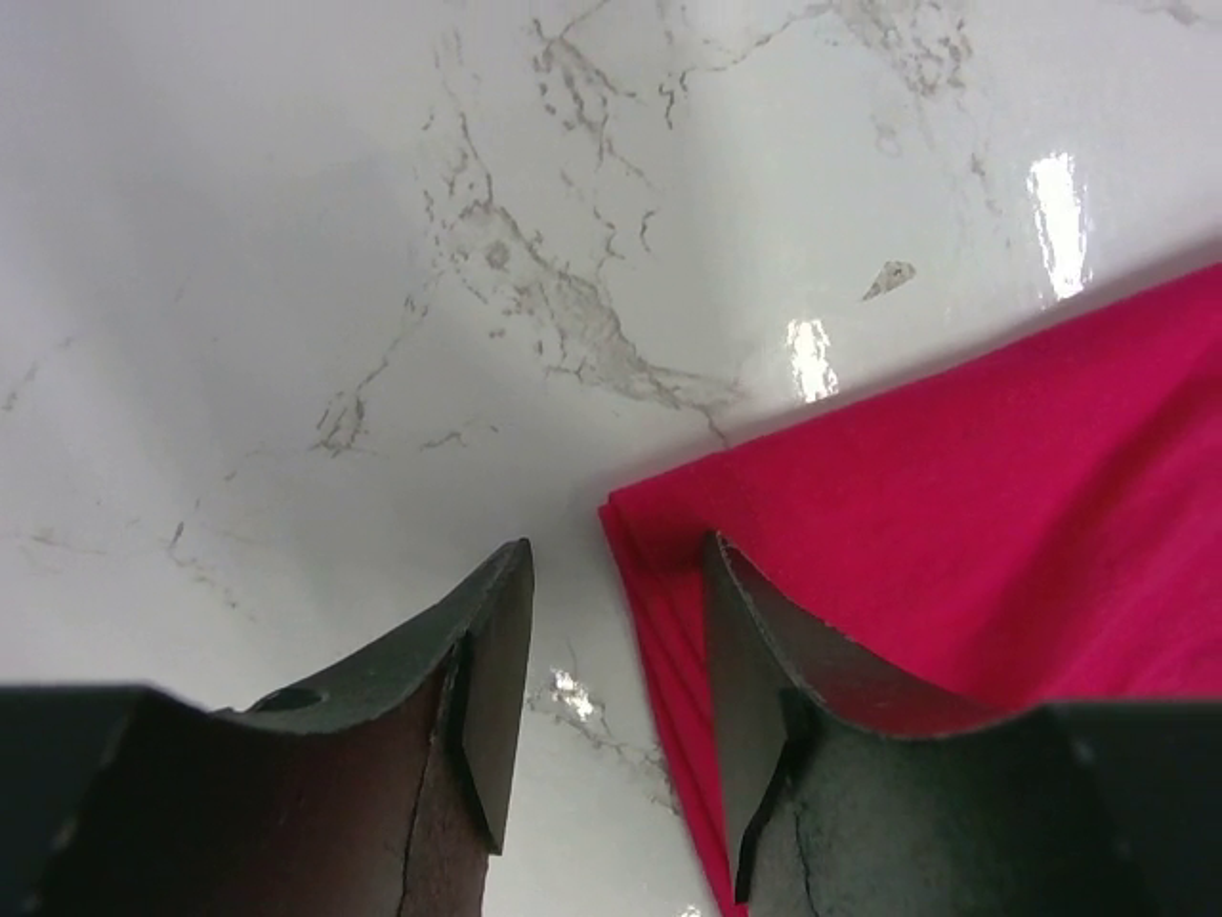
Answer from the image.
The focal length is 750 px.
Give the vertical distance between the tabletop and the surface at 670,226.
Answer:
~0 millimetres
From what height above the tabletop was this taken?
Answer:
~143 millimetres
